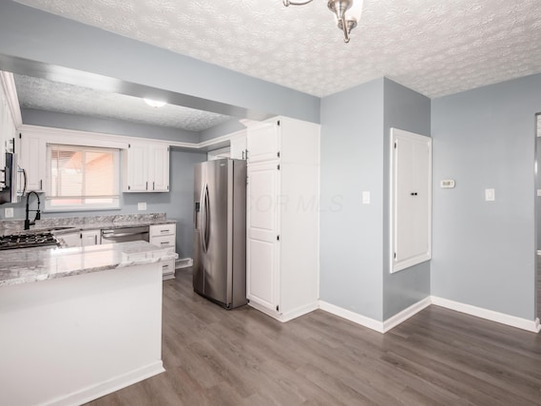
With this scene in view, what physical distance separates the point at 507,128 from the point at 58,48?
4091 mm

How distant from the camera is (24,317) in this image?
1785 millimetres

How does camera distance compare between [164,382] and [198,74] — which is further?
[198,74]

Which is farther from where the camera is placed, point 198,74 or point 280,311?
point 280,311

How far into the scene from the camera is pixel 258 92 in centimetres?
292

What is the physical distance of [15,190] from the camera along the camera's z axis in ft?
8.41

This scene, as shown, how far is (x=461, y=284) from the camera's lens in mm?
3299

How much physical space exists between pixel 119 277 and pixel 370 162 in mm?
2504

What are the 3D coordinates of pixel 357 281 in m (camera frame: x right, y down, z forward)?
(0.96, 0.86, 3.07)

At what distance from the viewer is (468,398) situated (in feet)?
6.17

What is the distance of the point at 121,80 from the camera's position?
7.14 ft

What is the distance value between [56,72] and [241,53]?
1.34m

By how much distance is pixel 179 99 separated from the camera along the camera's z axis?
8.43ft

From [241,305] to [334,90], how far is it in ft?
9.28

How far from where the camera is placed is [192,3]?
70.0 inches

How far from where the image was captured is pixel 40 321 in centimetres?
183

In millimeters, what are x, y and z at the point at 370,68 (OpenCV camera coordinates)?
(946, -1267, 2649)

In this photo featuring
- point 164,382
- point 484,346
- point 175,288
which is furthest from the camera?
point 175,288

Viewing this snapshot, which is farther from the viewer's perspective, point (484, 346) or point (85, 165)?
point (85, 165)

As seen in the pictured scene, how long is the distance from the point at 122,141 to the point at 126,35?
2.95 meters

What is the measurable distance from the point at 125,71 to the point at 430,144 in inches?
133

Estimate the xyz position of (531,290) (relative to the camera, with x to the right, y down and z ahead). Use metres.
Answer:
(2.66, 0.89, 2.79)

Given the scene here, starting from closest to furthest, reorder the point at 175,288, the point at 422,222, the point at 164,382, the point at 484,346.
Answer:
the point at 164,382, the point at 484,346, the point at 422,222, the point at 175,288
